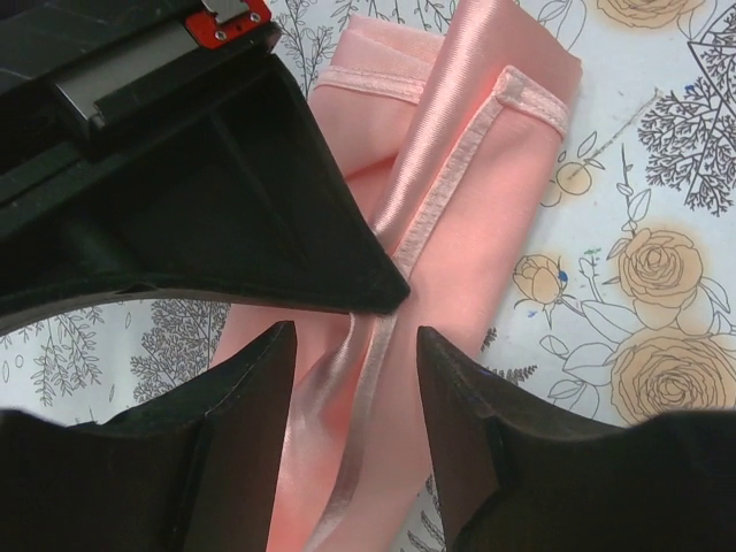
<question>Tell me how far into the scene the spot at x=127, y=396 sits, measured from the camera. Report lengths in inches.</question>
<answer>Around 8.6 inches.</answer>
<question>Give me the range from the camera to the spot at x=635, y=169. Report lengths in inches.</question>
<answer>About 6.3 inches.</answer>
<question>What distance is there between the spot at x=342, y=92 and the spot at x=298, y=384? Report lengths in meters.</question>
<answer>Just about 0.112 meters.</answer>
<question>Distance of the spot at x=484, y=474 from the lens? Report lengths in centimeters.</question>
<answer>I'd say 7.1 centimeters.</answer>
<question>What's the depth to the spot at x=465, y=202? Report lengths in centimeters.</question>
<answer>The camera is 15.5 centimeters from the spot at x=465, y=202.</answer>
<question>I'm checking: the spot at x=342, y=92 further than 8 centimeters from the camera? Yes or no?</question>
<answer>Yes</answer>
